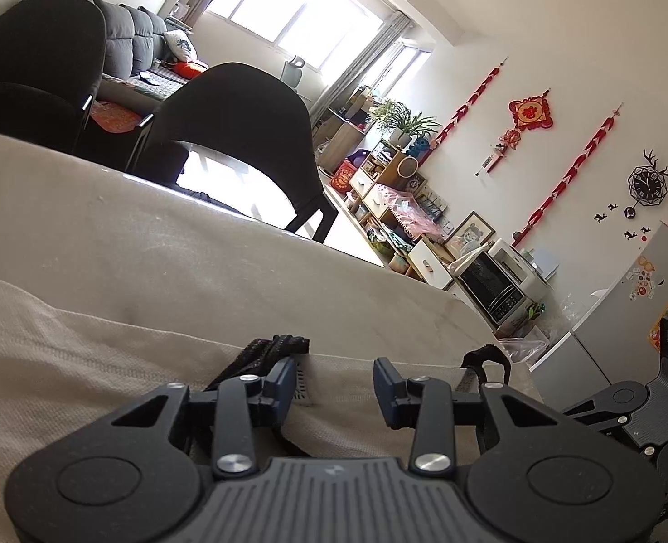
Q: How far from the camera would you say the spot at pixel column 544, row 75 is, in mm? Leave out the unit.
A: 2241
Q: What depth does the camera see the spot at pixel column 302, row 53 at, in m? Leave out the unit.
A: 4.044
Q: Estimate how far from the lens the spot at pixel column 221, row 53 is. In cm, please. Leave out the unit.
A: 367.8
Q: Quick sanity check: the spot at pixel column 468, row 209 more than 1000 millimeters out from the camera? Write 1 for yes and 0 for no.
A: 1
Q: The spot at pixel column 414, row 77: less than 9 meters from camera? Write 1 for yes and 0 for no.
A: 1
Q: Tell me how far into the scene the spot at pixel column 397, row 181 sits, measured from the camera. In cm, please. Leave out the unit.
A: 325.1
